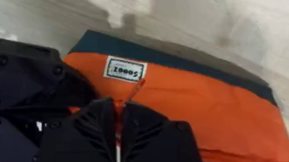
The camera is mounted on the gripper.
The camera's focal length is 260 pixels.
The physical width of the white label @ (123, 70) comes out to 1.9 cm.
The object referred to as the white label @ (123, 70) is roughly 3.7 cm long.
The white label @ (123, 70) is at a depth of 23.4 cm.
